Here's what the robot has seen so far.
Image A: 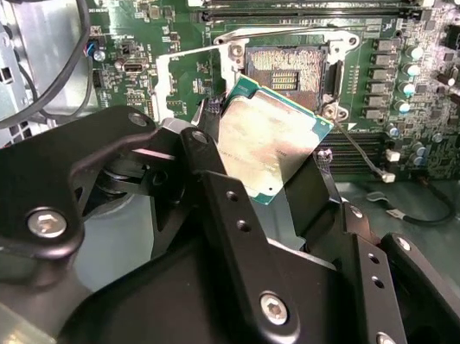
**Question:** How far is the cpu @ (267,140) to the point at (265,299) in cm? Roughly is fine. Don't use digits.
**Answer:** Nine centimetres

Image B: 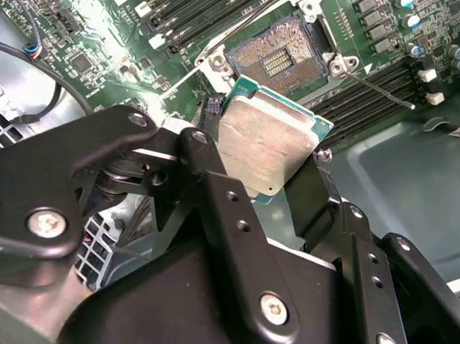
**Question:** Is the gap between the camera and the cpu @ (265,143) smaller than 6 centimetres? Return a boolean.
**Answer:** False

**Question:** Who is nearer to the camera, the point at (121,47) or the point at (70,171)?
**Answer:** The point at (70,171)

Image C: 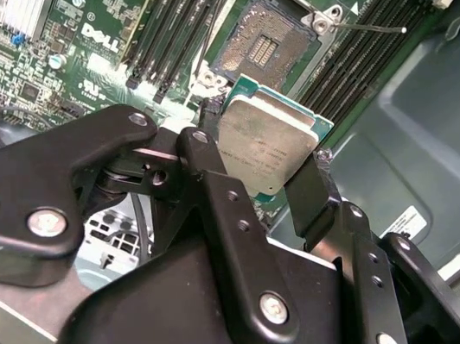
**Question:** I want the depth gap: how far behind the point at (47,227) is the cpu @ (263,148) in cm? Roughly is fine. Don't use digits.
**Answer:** Eight centimetres

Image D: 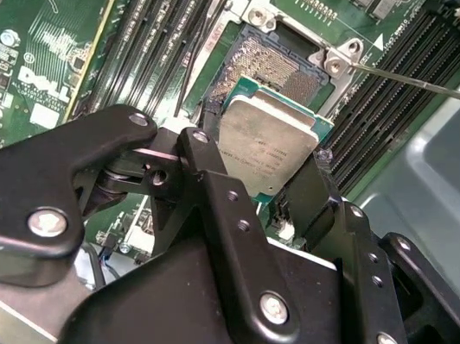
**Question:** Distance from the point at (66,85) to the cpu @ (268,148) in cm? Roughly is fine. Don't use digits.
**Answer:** Eleven centimetres

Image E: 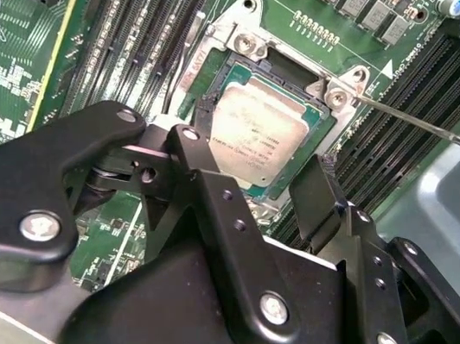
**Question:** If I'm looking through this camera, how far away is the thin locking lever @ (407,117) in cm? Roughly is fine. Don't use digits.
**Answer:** Twelve centimetres

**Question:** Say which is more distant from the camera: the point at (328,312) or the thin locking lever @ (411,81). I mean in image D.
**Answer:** The thin locking lever @ (411,81)

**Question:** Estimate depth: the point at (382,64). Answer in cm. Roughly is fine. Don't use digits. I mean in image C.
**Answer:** Twenty-four centimetres

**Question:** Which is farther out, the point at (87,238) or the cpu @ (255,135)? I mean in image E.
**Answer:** The point at (87,238)

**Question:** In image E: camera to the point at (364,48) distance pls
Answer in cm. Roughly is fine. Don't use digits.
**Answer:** Fourteen centimetres

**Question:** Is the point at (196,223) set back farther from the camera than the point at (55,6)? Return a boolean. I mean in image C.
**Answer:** False

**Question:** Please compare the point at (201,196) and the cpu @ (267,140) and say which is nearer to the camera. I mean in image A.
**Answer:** The point at (201,196)

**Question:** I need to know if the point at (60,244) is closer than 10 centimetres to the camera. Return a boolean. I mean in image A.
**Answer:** True

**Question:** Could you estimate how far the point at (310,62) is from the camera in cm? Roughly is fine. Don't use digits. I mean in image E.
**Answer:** Fourteen centimetres

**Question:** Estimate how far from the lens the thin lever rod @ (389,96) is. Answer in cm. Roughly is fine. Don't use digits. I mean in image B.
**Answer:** Twenty-five centimetres

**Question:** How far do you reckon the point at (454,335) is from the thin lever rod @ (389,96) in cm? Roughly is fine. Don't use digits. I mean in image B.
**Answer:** Twenty centimetres

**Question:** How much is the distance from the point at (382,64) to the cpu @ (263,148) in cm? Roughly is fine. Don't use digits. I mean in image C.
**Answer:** Fifteen centimetres

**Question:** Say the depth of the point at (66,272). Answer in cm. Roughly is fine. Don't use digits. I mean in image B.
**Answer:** Seven centimetres

